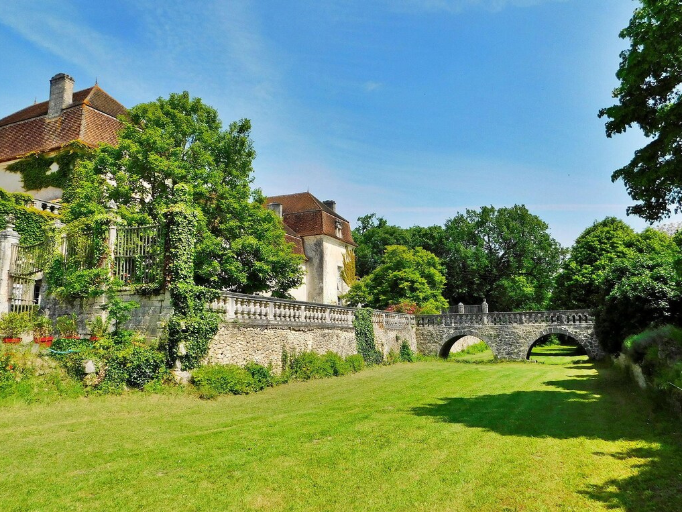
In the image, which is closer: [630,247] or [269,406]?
[269,406]

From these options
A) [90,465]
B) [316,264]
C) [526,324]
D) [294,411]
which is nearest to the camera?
[90,465]

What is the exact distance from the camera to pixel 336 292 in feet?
126

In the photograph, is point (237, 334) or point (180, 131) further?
point (180, 131)

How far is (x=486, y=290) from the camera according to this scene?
48456 mm

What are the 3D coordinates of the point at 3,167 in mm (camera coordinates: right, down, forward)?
(-17021, -4462, 24296)

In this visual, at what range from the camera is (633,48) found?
8.67 meters

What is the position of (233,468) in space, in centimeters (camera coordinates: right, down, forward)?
(-133, 263, 587)

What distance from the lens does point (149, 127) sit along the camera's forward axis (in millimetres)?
19321

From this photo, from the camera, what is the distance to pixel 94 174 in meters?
19.0

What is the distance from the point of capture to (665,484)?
5039mm

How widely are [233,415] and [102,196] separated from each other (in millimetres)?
13121

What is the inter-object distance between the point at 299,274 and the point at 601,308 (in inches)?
546

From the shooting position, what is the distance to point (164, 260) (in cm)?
1215

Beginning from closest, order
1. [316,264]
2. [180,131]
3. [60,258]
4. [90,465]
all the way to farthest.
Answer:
[90,465]
[60,258]
[180,131]
[316,264]

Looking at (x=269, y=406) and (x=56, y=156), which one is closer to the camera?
(x=269, y=406)

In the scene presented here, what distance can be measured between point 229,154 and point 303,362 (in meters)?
10.8

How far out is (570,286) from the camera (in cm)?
3204

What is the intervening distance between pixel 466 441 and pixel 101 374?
780cm

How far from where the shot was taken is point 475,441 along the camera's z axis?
22.8ft

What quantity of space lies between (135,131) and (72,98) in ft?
28.6

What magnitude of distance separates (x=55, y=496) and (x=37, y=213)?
58.5ft

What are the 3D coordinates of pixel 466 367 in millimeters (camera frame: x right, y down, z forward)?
(6083, 5392, 22515)
